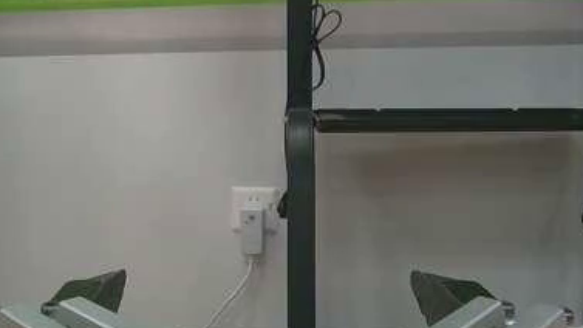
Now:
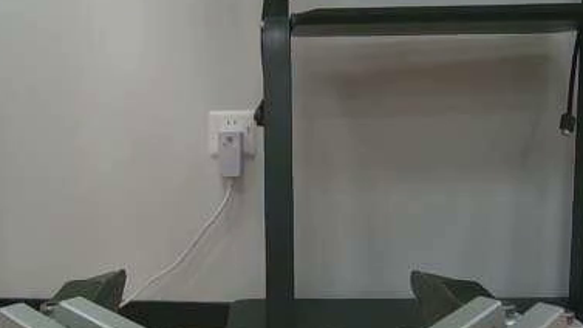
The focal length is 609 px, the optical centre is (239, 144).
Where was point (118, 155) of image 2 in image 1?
[142, 227]
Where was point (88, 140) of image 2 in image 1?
[113, 211]
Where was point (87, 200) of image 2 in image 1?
[111, 270]
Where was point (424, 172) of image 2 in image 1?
[445, 251]
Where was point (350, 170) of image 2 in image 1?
[370, 248]
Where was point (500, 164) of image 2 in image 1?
[521, 245]
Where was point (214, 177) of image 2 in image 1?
[236, 252]
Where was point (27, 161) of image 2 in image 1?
[53, 231]
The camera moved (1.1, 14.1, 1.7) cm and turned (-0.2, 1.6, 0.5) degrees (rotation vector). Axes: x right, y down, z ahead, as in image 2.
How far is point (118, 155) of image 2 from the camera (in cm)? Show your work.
Match in image 1: (142, 227)
Lens distortion: small
Without the rotation = (142, 227) rotated by (0.2, -1.6, -0.5) degrees = (125, 226)
Disparity in y = 226 - 155 = 71 px
Pixels from centre = 226 - 144 = 82 px
Depth = (focal length · move down - pixels from centre · move ahead) / disparity = (609 · 14.1 - 82 · 1.7) / 71 = (8586.9 - 139.4) / 71 = 8447.5 / 71 = 119.0 cm
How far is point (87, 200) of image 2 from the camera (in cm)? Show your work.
Match in image 1: (111, 270)
Lens distortion: small
Without the rotation = (111, 270) rotated by (0.2, -1.6, -0.5) degrees = (94, 270)
Disparity in y = 270 - 200 = 70 px
Pixels from centre = 270 - 144 = 126 px
Depth = (focal length · move down - pixels from centre · move ahead) / disparity = (609 · 14.1 - 126 · 1.7) / 70 = (8586.9 - 214.2) / 70 = 8372.7 / 70 = 119.6 cm
